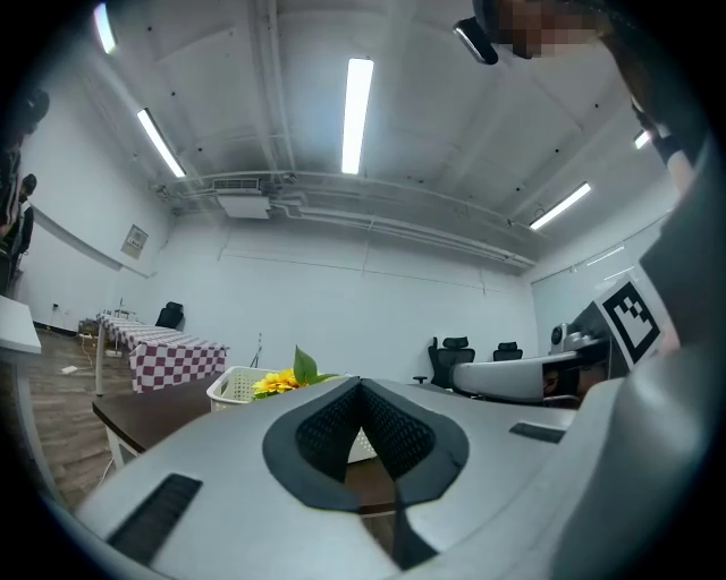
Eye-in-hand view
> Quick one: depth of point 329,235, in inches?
Roughly 109.7 in from the viewpoint.
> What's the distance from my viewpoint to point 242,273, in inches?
Around 94.6 in.
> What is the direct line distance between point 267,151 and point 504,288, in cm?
About 477.3 cm, straight-line.
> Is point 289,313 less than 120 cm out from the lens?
no
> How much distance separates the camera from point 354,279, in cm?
The depth is 261.5 cm.
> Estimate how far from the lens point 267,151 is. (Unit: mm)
I'd estimate 1769 mm.
